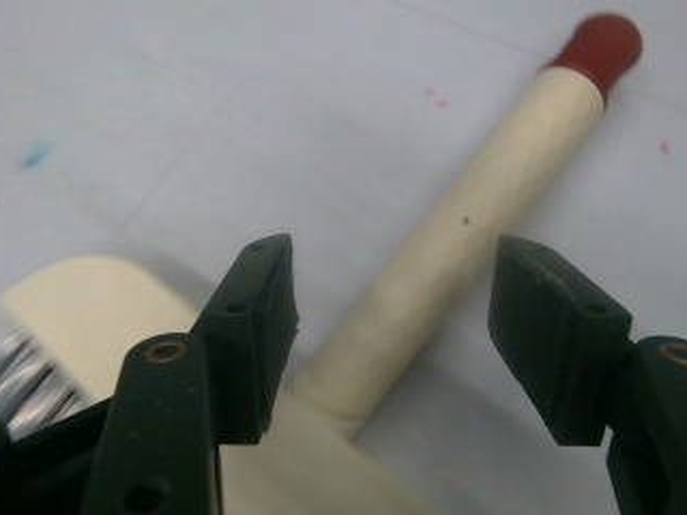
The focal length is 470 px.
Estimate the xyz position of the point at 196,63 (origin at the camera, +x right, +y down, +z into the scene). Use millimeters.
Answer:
(-55, -72, 174)

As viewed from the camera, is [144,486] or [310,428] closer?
[144,486]

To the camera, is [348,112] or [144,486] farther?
[348,112]

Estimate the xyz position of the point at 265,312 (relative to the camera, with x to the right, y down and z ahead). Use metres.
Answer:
(-0.013, 0.009, 0.077)

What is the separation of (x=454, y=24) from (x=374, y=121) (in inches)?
2.05

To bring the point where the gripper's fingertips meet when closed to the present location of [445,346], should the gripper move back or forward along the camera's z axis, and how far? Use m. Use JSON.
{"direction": "forward", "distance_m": 0.018}

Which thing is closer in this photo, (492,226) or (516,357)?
(516,357)

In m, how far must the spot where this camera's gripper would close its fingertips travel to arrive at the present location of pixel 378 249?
0.03

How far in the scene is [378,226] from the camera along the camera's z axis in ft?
0.47

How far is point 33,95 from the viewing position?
17.4 cm

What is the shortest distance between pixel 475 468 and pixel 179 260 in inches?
4.08

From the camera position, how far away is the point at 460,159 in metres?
0.15

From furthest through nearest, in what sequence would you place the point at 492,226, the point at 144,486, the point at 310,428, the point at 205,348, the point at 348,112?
the point at 348,112 → the point at 492,226 → the point at 310,428 → the point at 205,348 → the point at 144,486

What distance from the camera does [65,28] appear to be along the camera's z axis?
0.609 ft

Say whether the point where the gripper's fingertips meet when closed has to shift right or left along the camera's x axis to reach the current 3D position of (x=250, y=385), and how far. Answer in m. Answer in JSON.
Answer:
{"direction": "left", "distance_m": 0.026}

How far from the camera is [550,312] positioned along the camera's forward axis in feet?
0.25

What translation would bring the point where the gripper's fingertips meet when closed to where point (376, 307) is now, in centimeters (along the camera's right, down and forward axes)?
(-0.3, 0.7, 1.5)

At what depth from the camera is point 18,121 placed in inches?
6.70

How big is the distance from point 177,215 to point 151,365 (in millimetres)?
94

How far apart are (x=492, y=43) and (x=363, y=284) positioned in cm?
10.2

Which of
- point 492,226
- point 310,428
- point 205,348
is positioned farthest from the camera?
point 492,226

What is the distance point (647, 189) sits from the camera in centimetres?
14.3

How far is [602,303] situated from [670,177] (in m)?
0.10

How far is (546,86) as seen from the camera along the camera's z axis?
0.462 feet

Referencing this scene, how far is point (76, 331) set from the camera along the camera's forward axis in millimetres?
130

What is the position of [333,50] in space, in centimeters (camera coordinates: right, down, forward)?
(-0.3, -7.6, 17.1)

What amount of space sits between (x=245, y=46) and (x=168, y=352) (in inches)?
5.58
